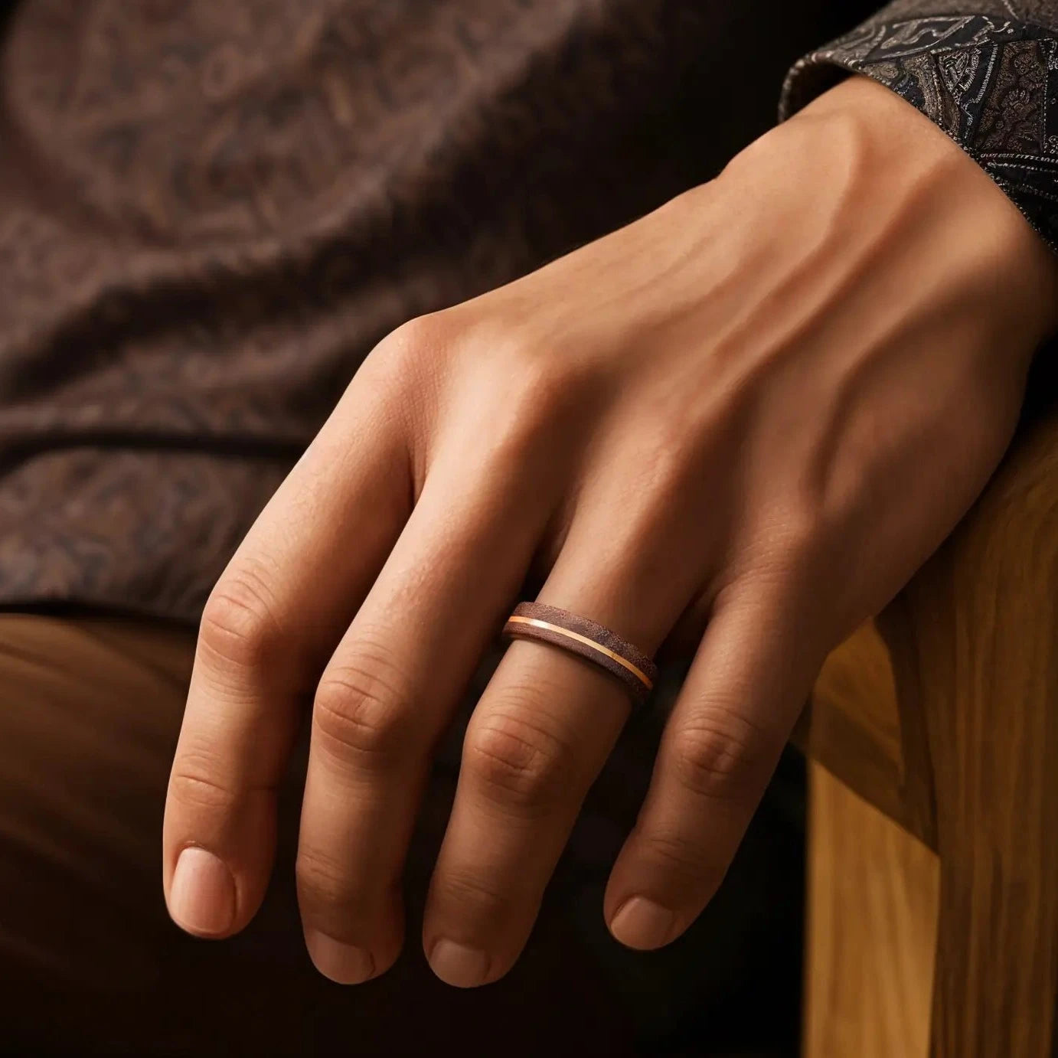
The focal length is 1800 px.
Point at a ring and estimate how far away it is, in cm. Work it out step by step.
Pixel: (585, 643)
Edge pixels: (514, 609), (656, 678)
Size in the image = sqrt((656 - 514)^2 + (678 - 609)^2) = 158 px
True size: about 2.1 cm
Depth = focal length * true size / size in the image = 1800 * 2.1 / 158 = 23.9 cm
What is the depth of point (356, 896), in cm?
24.6
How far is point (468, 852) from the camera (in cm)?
24.1
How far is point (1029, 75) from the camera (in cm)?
27.0
